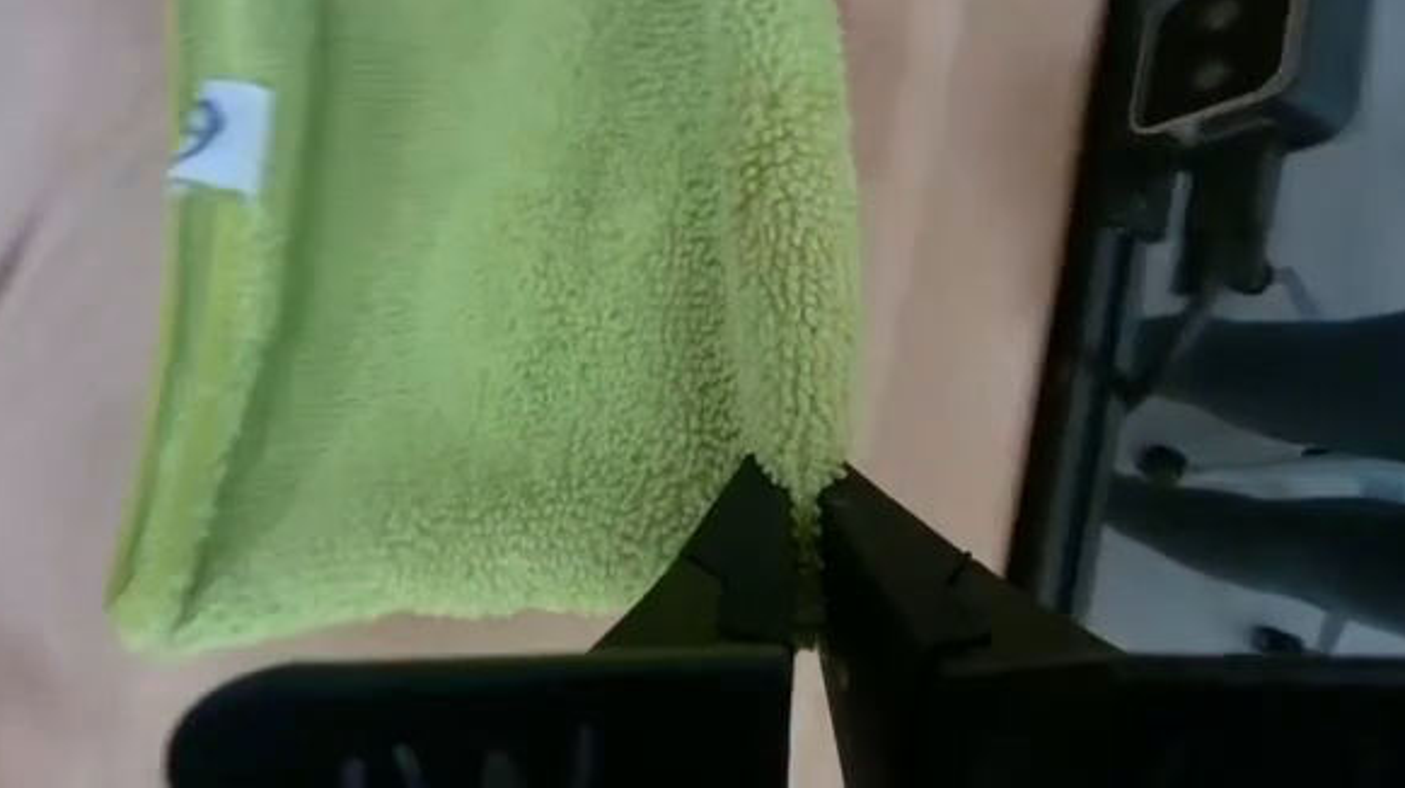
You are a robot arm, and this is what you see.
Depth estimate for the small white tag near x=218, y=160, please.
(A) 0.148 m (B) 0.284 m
(A)
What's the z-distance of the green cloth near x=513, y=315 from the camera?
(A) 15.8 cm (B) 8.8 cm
(A)
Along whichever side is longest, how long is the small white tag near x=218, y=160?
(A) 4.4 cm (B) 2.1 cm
(B)
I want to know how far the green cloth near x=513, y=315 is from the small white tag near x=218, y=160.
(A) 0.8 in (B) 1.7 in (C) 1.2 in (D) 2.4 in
(D)
